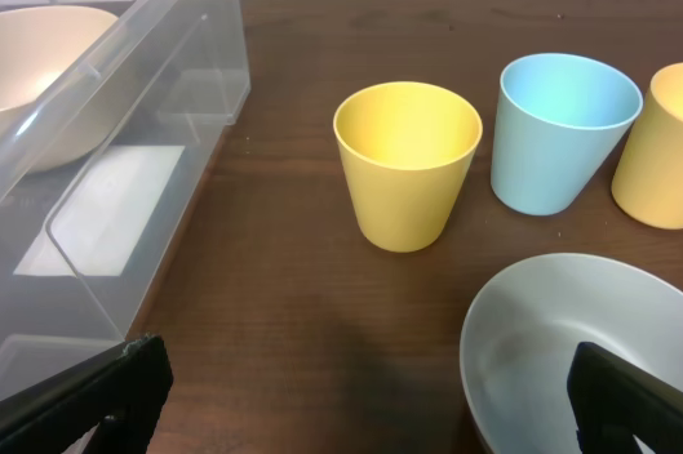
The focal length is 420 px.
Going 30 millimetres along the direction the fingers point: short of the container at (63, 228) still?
yes
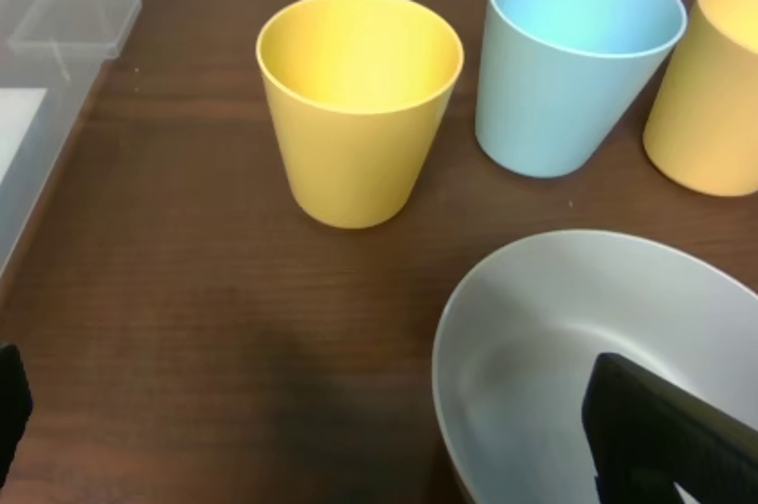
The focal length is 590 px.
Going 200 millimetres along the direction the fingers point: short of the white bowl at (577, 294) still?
no
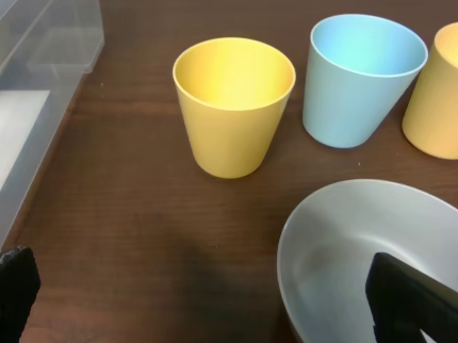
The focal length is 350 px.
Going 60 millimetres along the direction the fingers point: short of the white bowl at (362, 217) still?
yes
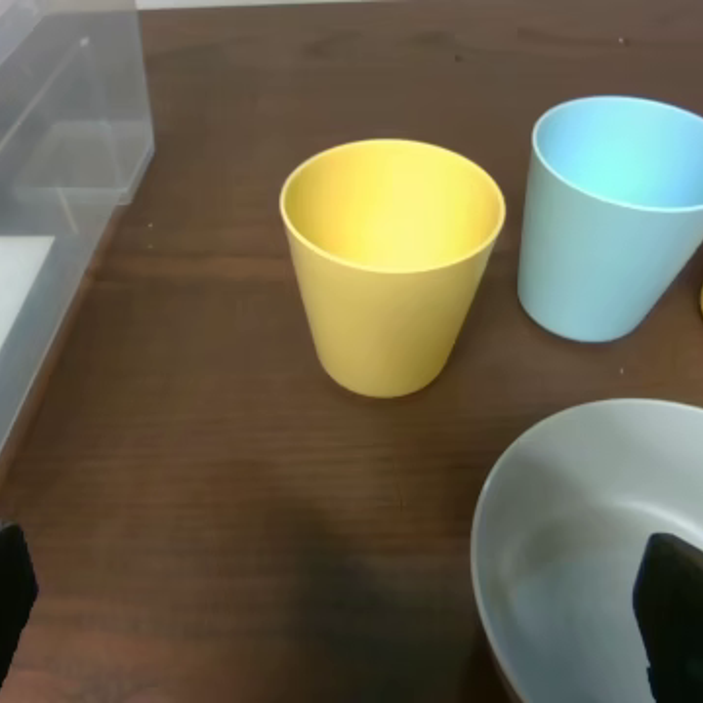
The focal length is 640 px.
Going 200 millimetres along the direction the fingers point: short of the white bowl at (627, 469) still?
no
